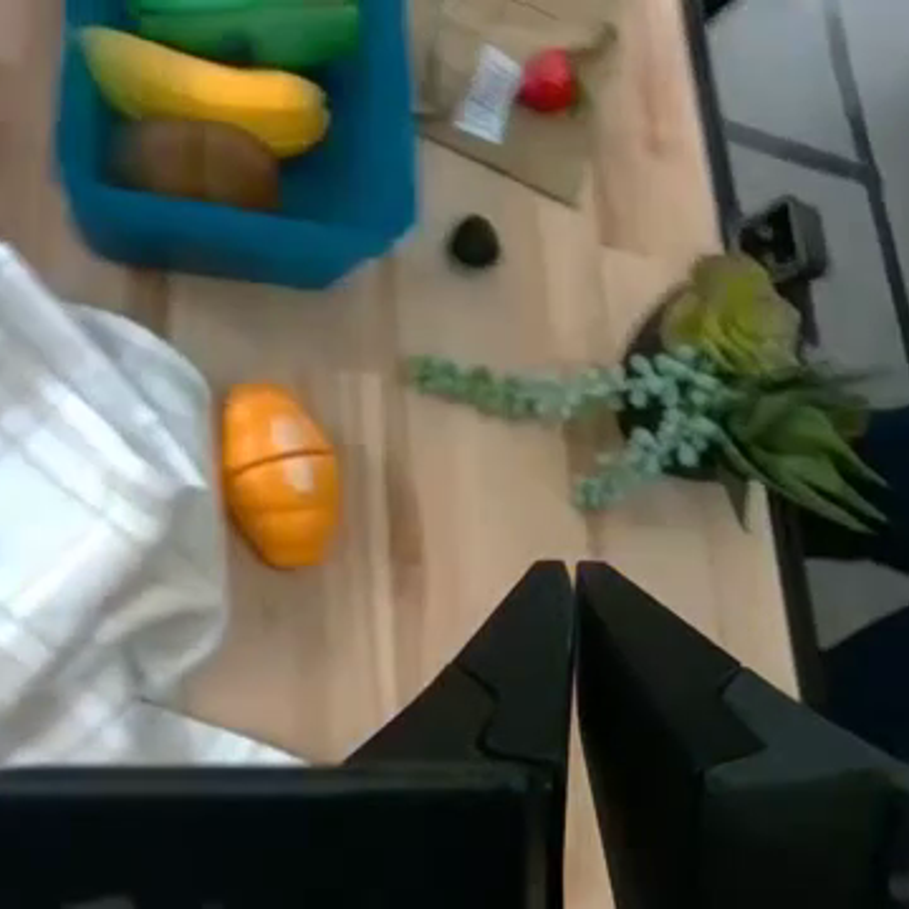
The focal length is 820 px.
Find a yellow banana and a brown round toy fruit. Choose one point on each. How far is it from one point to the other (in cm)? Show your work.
Yellow banana: at (160, 84), depth ≈ 31.2 cm
Brown round toy fruit: at (188, 160), depth ≈ 29.4 cm
Offset in the image plane ≈ 4.0 cm
Depth offset = 31.2 - 29.4 = 1.8 cm
Straight-line distance = sqrt(offset in the image plane^2 + depth offset^2) = sqrt(4.0^2 + 1.8^2) = 4.4 cm
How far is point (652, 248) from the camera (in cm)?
46.9
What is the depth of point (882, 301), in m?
2.057
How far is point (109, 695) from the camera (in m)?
0.264
